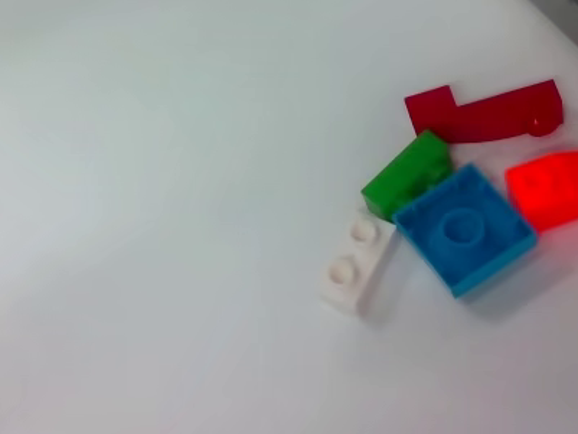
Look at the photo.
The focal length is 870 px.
Query: How long does the white block @ 352,271 measure from end to end?
Result: 34 millimetres
Query: How wide is the cyan block @ 461,227 from the gripper's point of view?
Result: 31 millimetres
Query: How wide does the hand have to open to take the white block @ 352,271?
Result: 14 millimetres
Query: I'd like to know the width of the green block @ 423,166.
Result: 14 millimetres
